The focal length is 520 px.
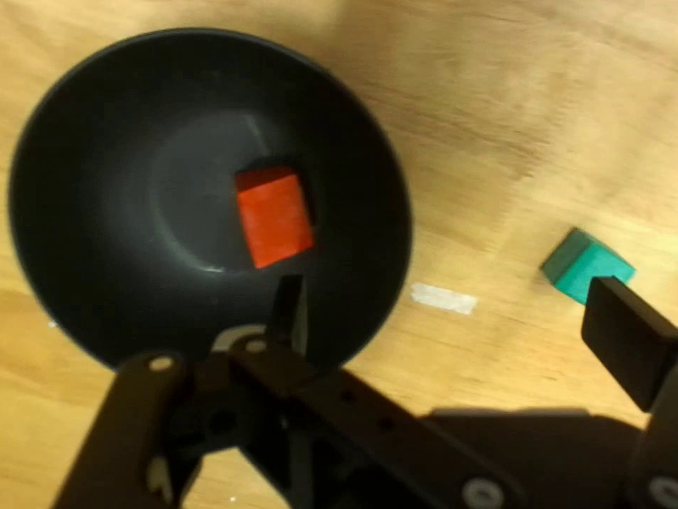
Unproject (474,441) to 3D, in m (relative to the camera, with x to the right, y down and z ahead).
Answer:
(0.023, 0.031, 0.086)

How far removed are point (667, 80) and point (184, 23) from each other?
242 mm

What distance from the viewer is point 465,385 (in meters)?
0.34

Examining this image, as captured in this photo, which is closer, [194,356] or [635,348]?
[635,348]

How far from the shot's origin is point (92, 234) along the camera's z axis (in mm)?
271

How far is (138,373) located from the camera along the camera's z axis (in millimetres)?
103

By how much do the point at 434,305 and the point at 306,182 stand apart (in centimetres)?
10.8

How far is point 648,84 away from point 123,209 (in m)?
0.28

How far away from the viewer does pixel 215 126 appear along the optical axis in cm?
27.1

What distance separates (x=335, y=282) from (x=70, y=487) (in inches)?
8.49

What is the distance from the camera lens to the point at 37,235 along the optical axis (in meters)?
0.25

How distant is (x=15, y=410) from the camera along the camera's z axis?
347mm

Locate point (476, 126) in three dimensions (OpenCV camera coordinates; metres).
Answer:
(0.072, -0.067, 0.270)

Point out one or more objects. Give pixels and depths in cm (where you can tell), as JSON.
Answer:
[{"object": "teal-green block", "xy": [584, 269]}, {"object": "black bowl", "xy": [77, 205], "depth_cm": 26.0}, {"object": "pale tape strip", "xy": [443, 297], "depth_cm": 31.2}, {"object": "orange block", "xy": [277, 222], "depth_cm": 26.5}]

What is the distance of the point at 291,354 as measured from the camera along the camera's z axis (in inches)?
4.39

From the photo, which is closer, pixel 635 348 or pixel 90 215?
pixel 635 348

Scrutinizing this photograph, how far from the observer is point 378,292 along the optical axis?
0.26 meters
